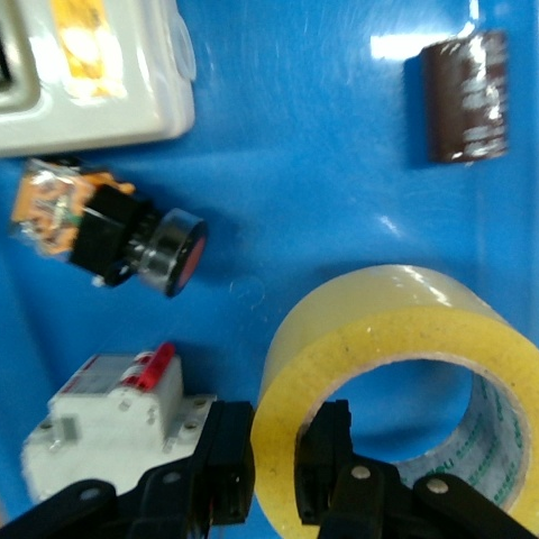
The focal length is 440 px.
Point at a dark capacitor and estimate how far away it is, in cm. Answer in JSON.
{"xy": [463, 96], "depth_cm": 15.3}
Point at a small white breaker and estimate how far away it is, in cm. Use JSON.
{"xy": [111, 421], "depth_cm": 18.2}
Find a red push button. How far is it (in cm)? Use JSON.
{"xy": [156, 250], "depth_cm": 16.5}
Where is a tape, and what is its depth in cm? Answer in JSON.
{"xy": [414, 371], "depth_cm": 21.7}
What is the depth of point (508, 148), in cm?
16.8
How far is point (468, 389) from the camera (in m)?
0.220
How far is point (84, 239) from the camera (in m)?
0.163
